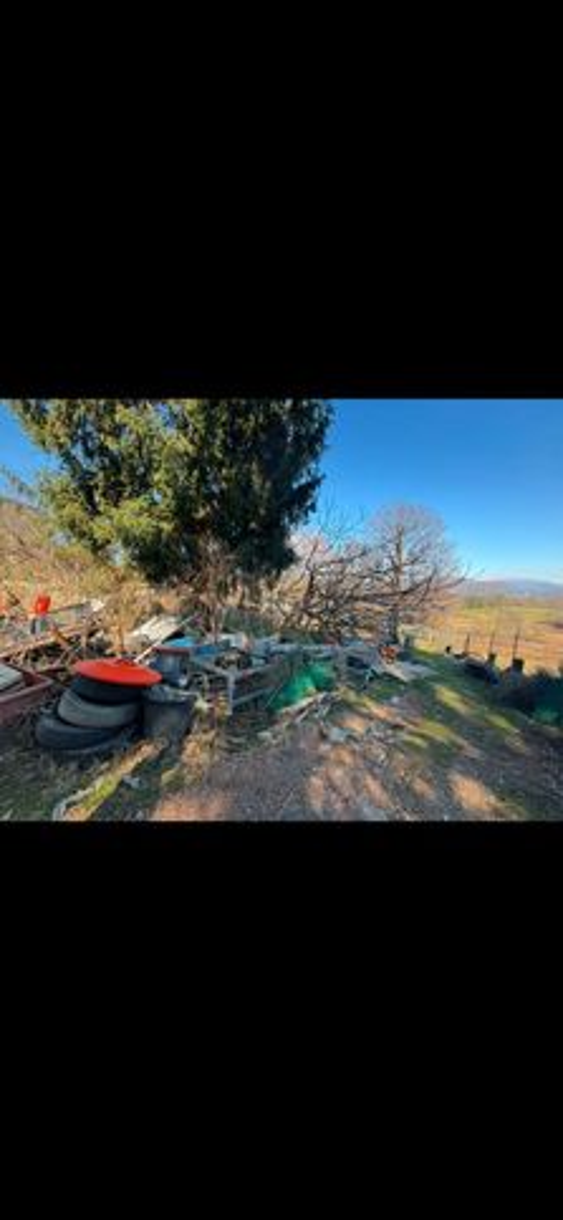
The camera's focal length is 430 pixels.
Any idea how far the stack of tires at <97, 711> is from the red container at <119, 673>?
approx. 0.29 m
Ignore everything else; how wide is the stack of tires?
approx. 0.58 m
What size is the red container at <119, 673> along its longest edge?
approx. 0.62 m
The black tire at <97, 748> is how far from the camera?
approx. 2.98 m
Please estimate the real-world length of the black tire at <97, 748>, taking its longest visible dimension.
approx. 0.58 m
